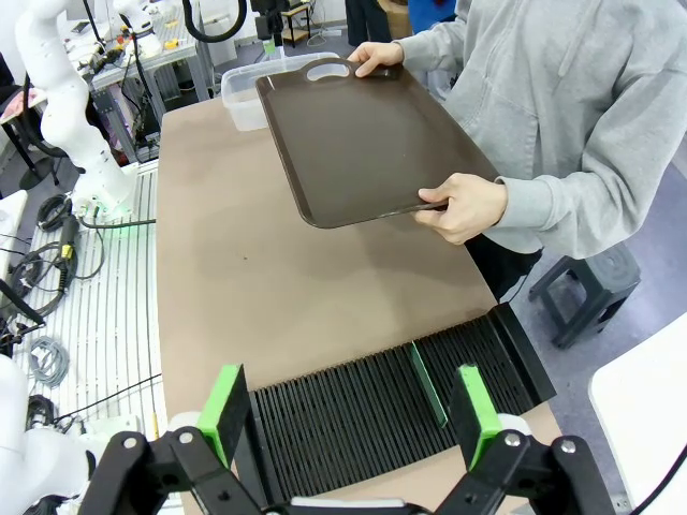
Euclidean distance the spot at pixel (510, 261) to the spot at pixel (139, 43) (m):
1.97
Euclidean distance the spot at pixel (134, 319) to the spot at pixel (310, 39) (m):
3.11
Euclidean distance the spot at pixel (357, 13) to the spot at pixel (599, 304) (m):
2.64
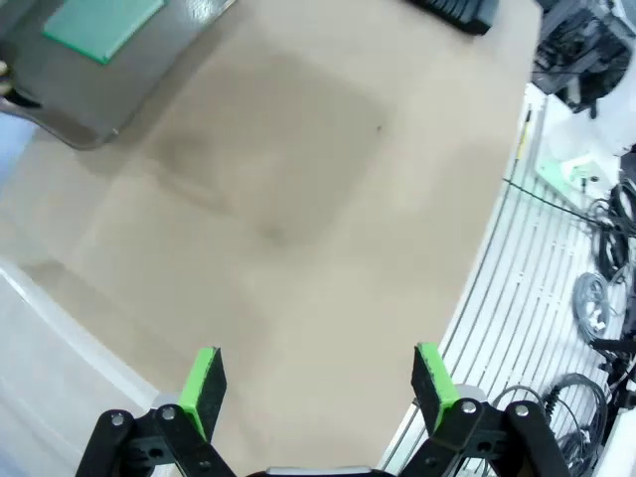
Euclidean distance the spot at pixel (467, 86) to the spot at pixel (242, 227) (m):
0.39
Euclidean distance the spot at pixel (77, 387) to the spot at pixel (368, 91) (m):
0.51
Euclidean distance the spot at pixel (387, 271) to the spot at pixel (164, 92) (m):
0.35
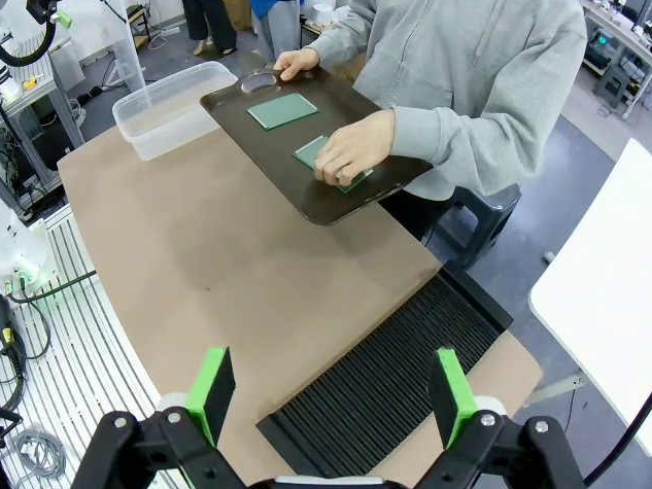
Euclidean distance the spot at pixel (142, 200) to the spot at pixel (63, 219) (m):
0.36
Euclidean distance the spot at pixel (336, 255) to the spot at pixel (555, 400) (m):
1.41
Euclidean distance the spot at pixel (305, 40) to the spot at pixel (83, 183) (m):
2.07
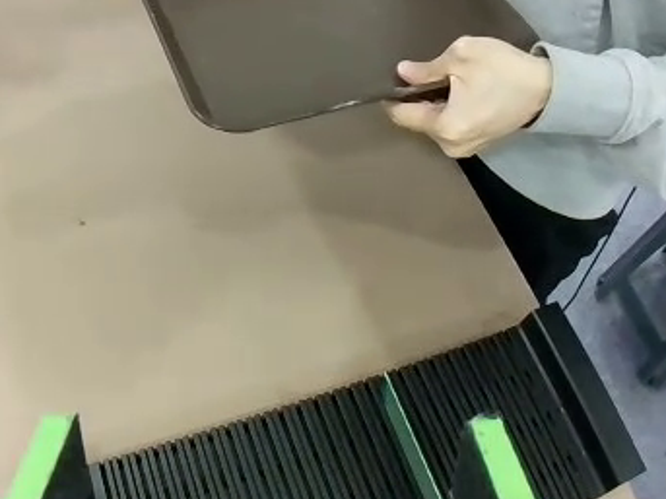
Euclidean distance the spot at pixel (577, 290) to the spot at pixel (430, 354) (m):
1.15
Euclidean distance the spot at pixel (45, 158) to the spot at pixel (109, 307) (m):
0.22
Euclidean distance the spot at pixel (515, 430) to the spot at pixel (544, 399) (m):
0.04
